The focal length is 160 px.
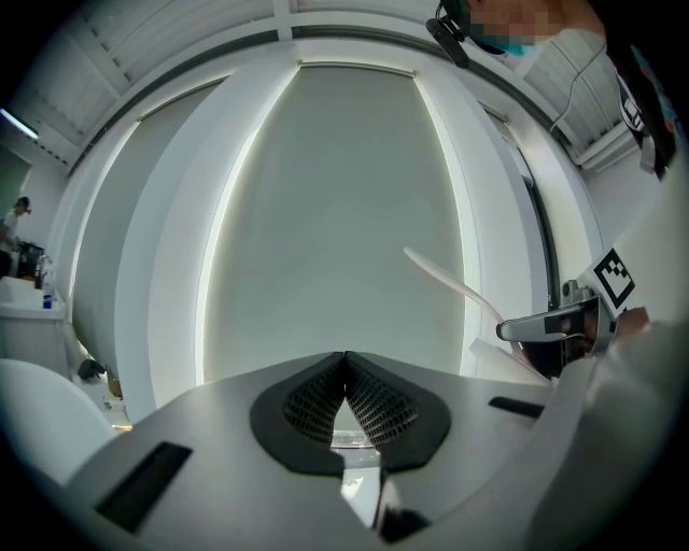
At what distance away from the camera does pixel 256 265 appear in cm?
41.9

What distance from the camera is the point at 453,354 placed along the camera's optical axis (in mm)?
406

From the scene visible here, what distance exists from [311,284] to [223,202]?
0.415 meters

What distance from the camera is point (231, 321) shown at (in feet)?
1.289

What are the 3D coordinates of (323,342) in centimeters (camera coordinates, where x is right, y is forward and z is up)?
(-5.7, 39.7, -17.5)

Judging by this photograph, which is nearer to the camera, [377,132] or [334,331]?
[334,331]

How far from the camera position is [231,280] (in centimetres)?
40.9

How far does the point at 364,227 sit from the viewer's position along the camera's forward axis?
44.9 cm

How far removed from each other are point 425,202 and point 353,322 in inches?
17.24

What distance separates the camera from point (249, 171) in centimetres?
46.5

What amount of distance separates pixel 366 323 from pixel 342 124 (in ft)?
2.464

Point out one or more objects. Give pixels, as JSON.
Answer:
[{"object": "pale window blind", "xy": [345, 205]}]

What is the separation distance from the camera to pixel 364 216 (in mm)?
455

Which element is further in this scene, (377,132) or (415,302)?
(377,132)

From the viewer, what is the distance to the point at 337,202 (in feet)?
1.502

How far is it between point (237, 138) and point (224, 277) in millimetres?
530

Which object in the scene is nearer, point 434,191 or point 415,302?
point 415,302

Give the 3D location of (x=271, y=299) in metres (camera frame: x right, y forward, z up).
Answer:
(-0.196, 0.407, -0.067)
